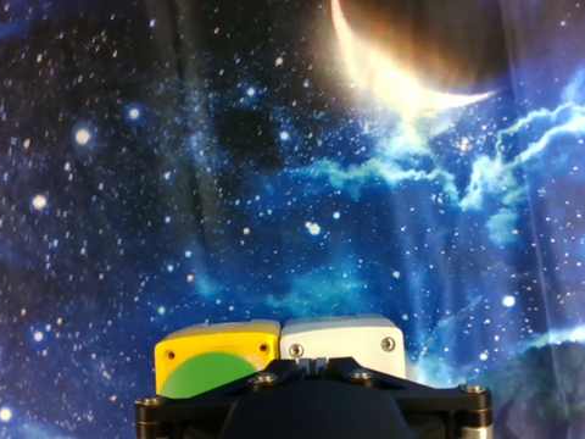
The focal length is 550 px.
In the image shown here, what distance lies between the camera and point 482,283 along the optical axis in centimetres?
37.8

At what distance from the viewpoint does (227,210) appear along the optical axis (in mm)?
383

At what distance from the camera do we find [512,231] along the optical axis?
1.248 ft

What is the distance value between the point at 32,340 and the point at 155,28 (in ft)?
0.751

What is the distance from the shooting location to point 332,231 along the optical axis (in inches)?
15.03

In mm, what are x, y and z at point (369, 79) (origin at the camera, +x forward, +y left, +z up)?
(387, -55, 98)

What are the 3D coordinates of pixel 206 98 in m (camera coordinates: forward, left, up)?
(0.387, 0.060, 0.084)

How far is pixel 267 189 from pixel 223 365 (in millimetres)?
134

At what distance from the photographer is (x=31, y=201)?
38.5cm

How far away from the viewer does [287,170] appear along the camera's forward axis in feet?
1.262

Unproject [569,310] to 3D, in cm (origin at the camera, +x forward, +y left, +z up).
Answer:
(37.7, -19.3, -6.3)

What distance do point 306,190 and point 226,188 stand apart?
56 millimetres

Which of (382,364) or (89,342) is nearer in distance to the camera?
(382,364)

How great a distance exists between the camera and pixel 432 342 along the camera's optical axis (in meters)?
0.376

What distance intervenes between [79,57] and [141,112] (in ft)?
0.186

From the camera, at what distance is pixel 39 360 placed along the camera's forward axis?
1.242 ft

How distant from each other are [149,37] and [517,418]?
0.367 metres

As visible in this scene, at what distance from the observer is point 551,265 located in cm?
37.9

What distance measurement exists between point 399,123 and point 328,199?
7.3 cm

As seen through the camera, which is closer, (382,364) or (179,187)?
(382,364)

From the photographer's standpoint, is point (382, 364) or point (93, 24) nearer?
point (382, 364)
